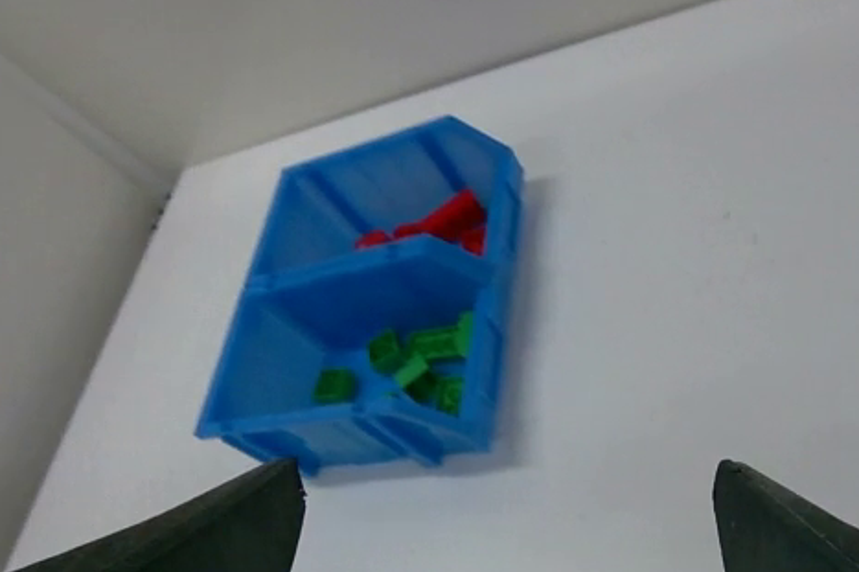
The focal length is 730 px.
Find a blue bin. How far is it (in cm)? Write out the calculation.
Location: (319, 298)
Edges: (333, 464), (447, 118)
Size in pixels = √((447 − 333)² + (464 − 118)²) = 364 px
True size ≈ 33.0 cm
Depth = focal length × true size / size in pixels = 730 × 33.0 / 364 = 66.2 cm
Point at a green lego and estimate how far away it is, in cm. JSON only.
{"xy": [335, 387], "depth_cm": 70.1}
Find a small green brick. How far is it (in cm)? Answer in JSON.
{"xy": [389, 355], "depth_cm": 67.5}
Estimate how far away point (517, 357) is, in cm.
64.0
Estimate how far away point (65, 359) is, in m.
0.956
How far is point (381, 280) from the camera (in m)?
0.621
